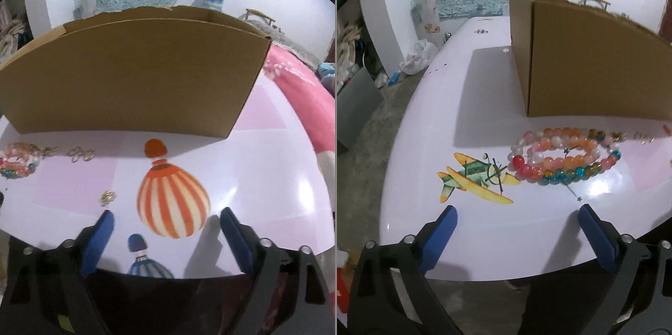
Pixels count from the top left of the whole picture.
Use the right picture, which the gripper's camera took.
### Can you tell how far the white table at <476, 231> is from the camera? Answer in a sentence.
The range from the camera to the white table at <476, 231> is 113 mm.

### Which is nearer in depth, the surface at <588, 45> or the surface at <557, 140>? Answer in a sentence.
Between the surface at <588, 45> and the surface at <557, 140>, the one more in the foreground is the surface at <588, 45>.

### Checking: how far is the airplane at <476, 177> from my camera right now? Answer in a sentence.
As far as I can tell, the airplane at <476, 177> is 131 mm from the camera.

